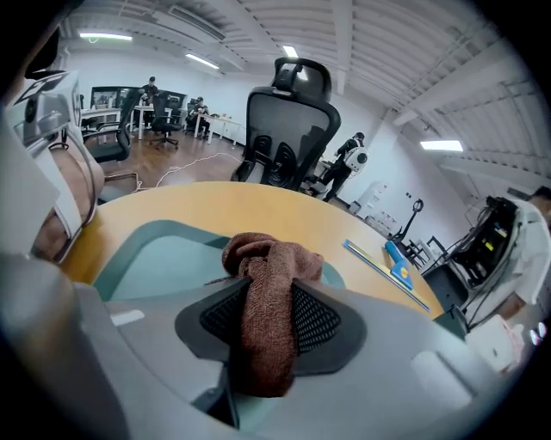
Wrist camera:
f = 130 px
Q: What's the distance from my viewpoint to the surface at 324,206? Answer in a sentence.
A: The surface at 324,206 is at a depth of 37.8 cm.
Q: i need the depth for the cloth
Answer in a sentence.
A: The cloth has a depth from the camera of 7.5 cm.
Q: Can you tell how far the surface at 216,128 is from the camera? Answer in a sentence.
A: From where the picture was taken, the surface at 216,128 is about 389.8 cm away.
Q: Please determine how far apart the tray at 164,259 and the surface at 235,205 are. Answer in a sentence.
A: A string stretched from the tray at 164,259 to the surface at 235,205 would measure 13.2 cm.
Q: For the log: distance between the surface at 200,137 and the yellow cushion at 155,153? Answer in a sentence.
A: This photo doesn't show any yellow cushion.
